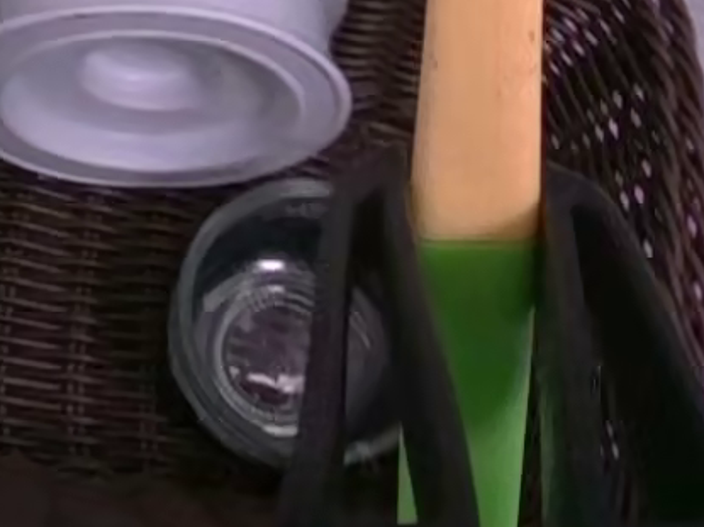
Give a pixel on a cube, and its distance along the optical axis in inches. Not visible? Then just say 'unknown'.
unknown
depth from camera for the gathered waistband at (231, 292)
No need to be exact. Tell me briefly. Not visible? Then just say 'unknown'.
unknown
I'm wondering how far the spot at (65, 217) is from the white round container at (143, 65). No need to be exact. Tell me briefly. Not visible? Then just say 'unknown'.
Straight-line distance, the white round container at (143, 65) to the spot at (65, 217): 3 inches.
